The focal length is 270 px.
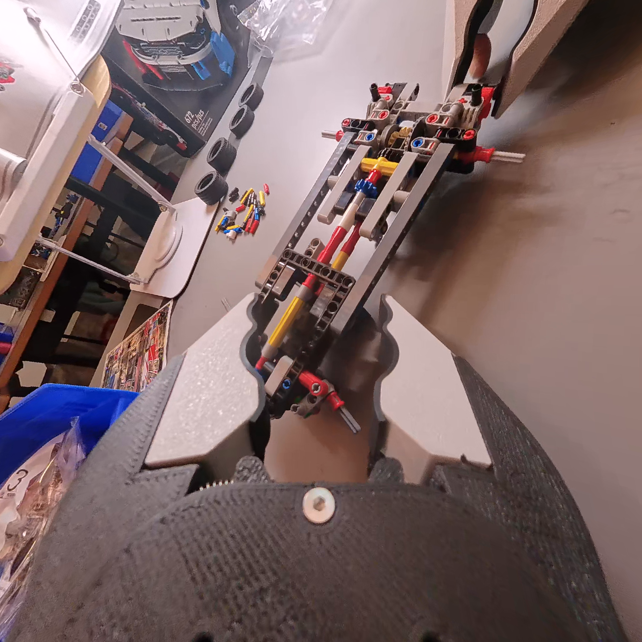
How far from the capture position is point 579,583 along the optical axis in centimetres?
4.4

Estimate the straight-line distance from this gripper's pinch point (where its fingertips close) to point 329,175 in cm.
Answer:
8.2

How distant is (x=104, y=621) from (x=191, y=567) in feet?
0.04

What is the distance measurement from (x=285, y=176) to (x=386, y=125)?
0.16 meters

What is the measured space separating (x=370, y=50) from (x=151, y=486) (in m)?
0.40

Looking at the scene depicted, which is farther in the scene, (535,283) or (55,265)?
(55,265)

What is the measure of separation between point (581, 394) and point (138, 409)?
0.541 feet

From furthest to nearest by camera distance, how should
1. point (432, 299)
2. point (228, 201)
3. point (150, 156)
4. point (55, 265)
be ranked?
1. point (150, 156)
2. point (55, 265)
3. point (228, 201)
4. point (432, 299)

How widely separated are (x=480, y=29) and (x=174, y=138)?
0.52 meters

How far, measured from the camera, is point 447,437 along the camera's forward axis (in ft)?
0.22

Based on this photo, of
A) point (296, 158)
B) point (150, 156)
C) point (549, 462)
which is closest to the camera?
point (549, 462)

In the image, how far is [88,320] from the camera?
6.704 feet

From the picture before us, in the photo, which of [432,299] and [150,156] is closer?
[432,299]

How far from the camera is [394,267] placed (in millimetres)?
186

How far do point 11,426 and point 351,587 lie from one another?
479 mm

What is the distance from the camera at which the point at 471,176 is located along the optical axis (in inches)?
6.83

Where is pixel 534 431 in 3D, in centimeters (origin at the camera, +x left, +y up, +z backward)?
(-9.5, -4.9, -11.9)

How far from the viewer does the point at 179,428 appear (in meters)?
0.07

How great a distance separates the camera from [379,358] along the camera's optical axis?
0.17m

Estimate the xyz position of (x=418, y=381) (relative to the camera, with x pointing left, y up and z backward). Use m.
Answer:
(-0.030, -0.018, -0.082)

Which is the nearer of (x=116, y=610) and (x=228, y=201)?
(x=116, y=610)

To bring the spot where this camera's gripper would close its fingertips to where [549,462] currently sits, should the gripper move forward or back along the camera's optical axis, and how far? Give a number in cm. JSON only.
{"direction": "back", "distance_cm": 9.1}

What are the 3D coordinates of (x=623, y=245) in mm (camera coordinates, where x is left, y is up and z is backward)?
(-136, 34, -121)

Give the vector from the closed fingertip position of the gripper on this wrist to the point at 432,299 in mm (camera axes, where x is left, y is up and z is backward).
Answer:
(-68, -1, -12)

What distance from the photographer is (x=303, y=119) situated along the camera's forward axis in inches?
12.59

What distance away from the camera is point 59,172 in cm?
30.1

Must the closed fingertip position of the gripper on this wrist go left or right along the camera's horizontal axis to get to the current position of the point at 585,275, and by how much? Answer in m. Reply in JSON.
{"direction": "right", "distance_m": 0.123}
